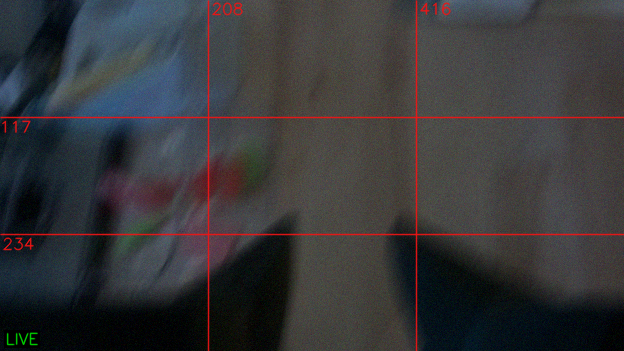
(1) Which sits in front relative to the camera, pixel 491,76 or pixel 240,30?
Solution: Pixel 491,76 is in front.
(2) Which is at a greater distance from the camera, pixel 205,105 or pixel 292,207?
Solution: Pixel 205,105, it's more distant.
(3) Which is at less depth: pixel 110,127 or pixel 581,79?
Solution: Pretty sure it's pixel 581,79.
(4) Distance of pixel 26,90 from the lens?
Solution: Pixel 26,90 sits about 2.568 m away.
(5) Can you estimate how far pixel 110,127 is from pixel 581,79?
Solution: Approximately 0.463 m.
